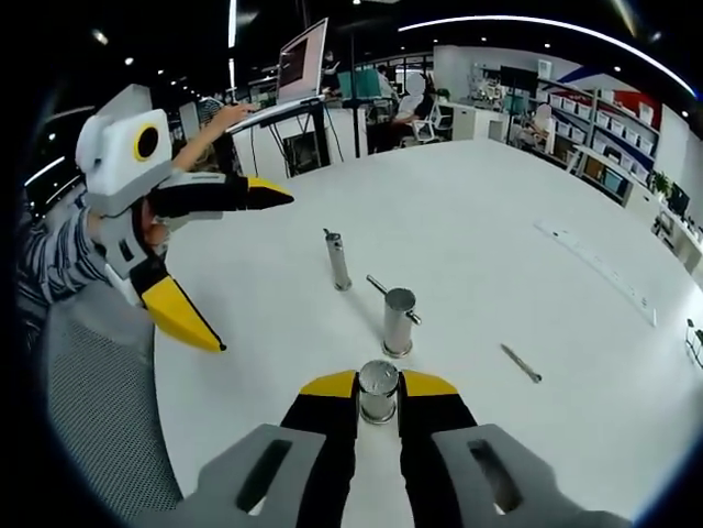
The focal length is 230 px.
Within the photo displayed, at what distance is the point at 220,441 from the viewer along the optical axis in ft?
0.399

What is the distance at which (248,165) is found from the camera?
5.155ft

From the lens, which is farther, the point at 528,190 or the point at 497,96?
the point at 497,96

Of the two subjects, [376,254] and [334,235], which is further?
[376,254]

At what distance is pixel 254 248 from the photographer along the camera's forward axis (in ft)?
0.989

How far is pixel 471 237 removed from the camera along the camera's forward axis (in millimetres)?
292

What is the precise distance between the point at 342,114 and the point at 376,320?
1975mm

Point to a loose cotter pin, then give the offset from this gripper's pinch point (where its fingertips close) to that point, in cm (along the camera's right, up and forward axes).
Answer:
[522,362], offset (13.5, -2.1, 3.4)

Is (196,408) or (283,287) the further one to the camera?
(283,287)

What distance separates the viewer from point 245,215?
0.378 m

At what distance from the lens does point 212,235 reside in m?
0.338

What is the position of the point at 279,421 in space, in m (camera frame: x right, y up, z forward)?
(-0.066, -0.118, 0.142)

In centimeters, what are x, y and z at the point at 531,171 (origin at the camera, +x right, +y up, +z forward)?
(49.9, 29.5, 52.4)

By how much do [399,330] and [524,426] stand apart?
0.137 metres

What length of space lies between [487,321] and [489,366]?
1.86 inches

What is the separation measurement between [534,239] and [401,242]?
0.698 feet

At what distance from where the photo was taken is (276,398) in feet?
0.513

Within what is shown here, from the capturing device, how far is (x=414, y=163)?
0.510 m
